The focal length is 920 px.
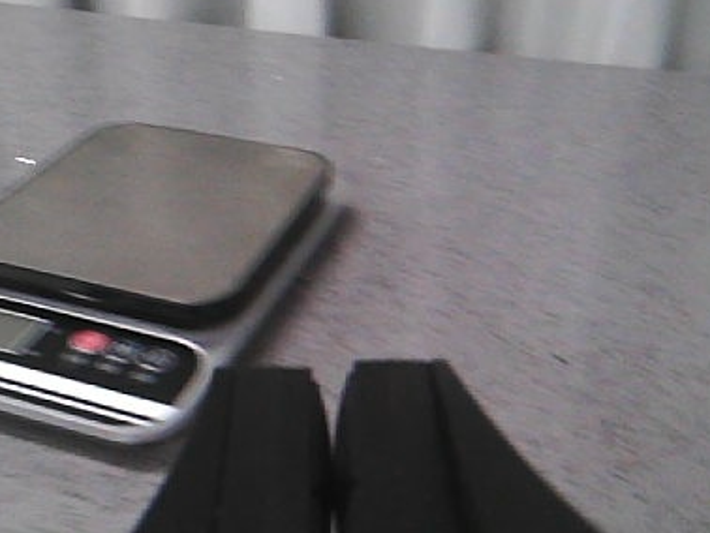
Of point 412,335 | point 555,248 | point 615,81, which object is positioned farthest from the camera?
point 615,81

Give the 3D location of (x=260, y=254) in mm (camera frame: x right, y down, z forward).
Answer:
(-41, -5, 397)

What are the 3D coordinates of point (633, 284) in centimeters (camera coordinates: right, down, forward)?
(13.2, 0.8, 45.1)

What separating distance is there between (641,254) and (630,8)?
0.288 meters

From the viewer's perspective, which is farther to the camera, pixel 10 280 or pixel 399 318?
pixel 399 318

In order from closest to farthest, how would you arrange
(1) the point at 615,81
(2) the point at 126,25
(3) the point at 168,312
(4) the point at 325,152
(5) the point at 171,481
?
(5) the point at 171,481, (3) the point at 168,312, (4) the point at 325,152, (1) the point at 615,81, (2) the point at 126,25

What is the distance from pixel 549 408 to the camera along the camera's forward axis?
1.242 feet

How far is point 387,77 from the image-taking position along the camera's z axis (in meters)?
0.660

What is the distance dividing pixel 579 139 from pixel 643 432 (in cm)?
25.7

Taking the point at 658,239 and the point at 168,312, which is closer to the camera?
the point at 168,312

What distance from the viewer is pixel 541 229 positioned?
490 mm

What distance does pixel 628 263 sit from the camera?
466 millimetres

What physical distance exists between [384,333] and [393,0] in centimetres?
42.2

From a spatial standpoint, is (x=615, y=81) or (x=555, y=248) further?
(x=615, y=81)

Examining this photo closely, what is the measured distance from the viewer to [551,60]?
69.0 cm

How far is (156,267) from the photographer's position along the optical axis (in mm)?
386

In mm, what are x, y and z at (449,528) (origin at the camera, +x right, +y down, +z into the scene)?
(8, 22, 83)

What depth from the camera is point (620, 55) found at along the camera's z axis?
703 millimetres

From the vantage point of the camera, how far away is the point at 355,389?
4.14 inches

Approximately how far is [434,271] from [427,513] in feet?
1.216

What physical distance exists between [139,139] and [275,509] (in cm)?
42.3

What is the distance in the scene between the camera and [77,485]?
33.6 centimetres

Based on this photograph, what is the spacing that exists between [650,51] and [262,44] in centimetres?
29.5
